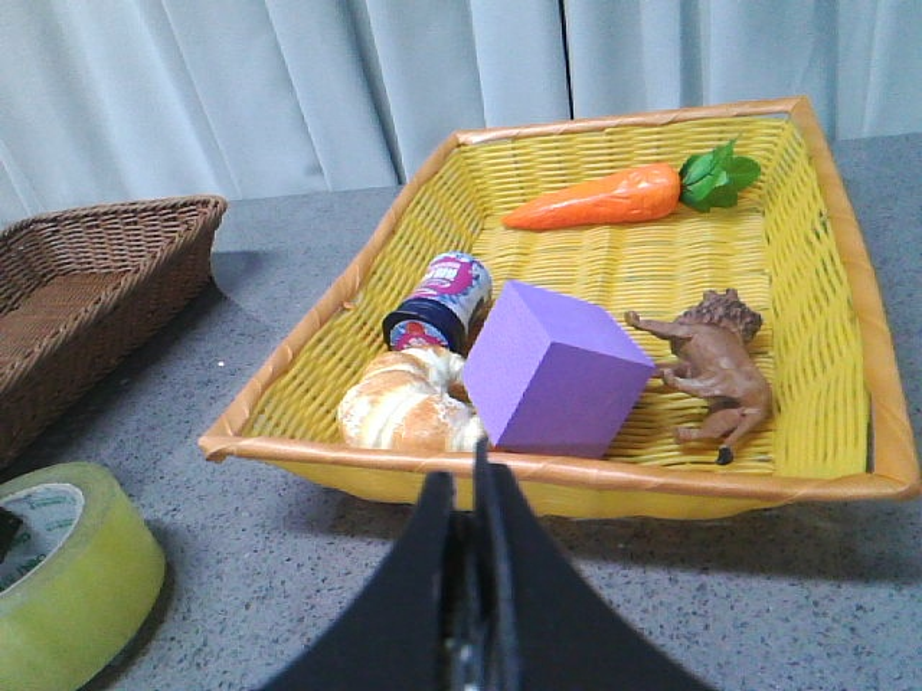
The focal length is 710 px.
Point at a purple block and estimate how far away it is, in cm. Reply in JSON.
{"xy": [555, 373], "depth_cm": 30.9}
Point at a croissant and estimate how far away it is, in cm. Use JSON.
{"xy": [401, 409], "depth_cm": 33.6}
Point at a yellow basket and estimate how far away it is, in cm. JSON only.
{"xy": [788, 248], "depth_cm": 43.7}
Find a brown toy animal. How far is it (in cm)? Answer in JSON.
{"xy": [715, 370], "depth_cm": 35.0}
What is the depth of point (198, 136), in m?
0.80
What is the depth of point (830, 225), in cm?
38.0
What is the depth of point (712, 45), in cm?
63.1
